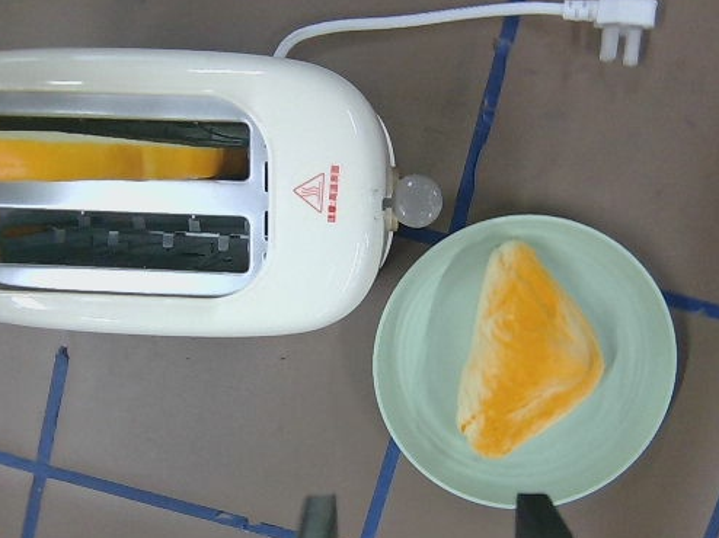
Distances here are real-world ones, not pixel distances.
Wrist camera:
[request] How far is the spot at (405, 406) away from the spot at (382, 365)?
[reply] Approx. 3.7cm.
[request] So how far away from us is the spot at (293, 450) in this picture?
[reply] Approx. 48.4cm.
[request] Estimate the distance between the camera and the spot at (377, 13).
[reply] Approx. 44.2cm.
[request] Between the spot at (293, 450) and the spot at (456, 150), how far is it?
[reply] Approx. 24.1cm.
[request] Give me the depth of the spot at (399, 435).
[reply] Approx. 45.2cm.
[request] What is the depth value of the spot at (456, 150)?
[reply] Approx. 45.0cm.
